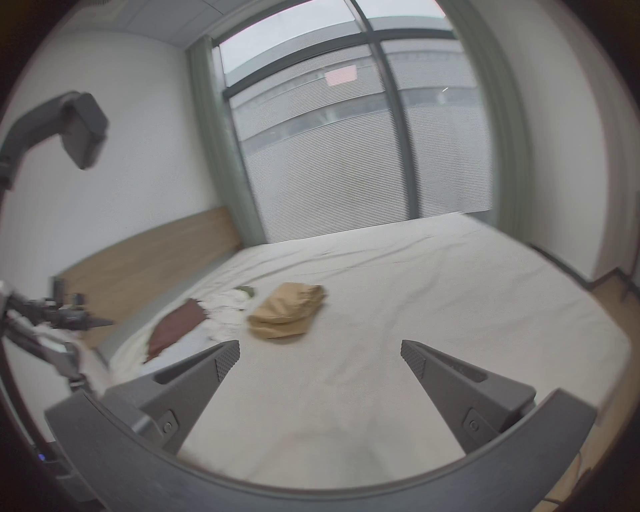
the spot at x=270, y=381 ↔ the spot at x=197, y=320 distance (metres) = 0.46
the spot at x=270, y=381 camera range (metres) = 0.35
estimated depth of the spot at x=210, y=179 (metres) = 1.42
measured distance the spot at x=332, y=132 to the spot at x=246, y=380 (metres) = 1.60
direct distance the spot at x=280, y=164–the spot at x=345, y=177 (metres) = 0.59
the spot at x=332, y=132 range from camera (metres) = 1.22
